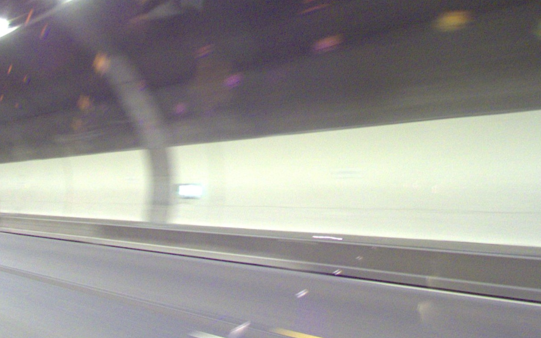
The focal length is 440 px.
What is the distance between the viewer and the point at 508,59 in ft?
34.8

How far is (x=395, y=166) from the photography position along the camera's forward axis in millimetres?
12527

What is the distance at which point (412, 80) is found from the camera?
38.3 feet

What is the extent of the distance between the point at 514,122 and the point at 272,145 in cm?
648

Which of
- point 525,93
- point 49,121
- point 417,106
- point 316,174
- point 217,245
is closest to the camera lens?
point 217,245

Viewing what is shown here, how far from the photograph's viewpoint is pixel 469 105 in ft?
37.2

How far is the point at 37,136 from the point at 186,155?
10.2 metres

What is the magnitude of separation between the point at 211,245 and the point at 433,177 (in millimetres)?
6294

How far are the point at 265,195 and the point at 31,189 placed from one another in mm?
15975

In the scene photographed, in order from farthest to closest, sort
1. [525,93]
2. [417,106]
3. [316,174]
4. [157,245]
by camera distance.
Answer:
[316,174]
[417,106]
[525,93]
[157,245]

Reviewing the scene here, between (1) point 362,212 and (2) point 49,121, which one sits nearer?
(1) point 362,212

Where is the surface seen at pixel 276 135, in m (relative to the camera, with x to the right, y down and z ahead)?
(0.16, -1.02, 14.36)

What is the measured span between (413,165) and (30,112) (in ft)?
58.4

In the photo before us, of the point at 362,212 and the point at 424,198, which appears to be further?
the point at 362,212

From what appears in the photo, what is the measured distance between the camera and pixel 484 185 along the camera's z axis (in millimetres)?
11382

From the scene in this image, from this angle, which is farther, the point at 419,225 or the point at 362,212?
the point at 362,212

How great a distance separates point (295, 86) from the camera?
526 inches

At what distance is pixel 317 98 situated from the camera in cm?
1311

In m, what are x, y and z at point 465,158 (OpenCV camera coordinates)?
(4.70, -0.25, 11.63)

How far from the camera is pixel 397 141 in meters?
12.4

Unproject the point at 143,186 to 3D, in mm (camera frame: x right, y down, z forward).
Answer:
(-5393, 701, 18206)

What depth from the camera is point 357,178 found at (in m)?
13.1

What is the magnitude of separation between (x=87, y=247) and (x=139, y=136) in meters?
8.13
